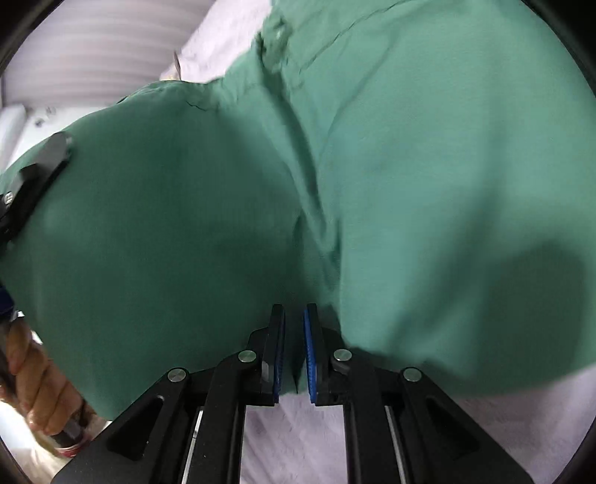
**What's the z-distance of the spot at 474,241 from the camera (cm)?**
Approximately 7.0 cm

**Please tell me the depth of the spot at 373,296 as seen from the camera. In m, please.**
Approximately 0.097 m

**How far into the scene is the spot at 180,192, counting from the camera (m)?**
Approximately 0.129 m

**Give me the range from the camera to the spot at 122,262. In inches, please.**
Approximately 3.8 in

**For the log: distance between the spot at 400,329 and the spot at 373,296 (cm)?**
Approximately 2.0 cm

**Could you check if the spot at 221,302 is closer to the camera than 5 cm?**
No

